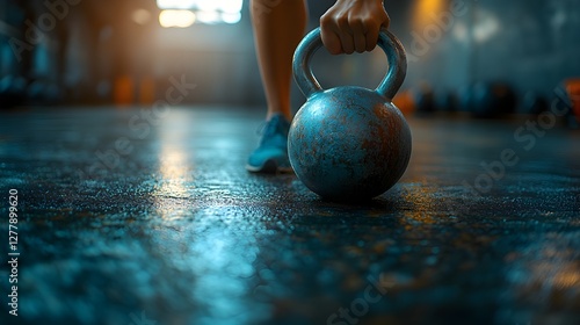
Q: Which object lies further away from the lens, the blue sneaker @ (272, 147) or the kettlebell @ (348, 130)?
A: The blue sneaker is farther.
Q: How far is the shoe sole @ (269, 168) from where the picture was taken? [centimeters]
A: The camera is 175.0 centimeters from the shoe sole @ (269, 168).
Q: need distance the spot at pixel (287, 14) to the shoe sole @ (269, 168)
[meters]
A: About 0.336 meters, straight-line.
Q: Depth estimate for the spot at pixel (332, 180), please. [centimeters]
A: It's roughly 137.2 centimeters from the lens.
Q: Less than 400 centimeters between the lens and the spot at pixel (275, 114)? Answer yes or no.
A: Yes.
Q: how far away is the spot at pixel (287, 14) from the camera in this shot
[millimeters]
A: Approximately 1804 millimeters.
